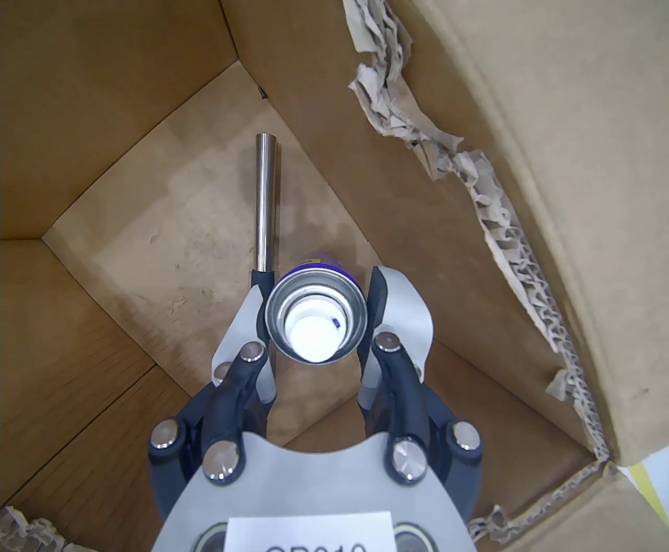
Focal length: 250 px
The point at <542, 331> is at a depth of 3 inches.
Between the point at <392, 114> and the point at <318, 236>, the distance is 6 inches.
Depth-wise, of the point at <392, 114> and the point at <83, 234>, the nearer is the point at <392, 114>.
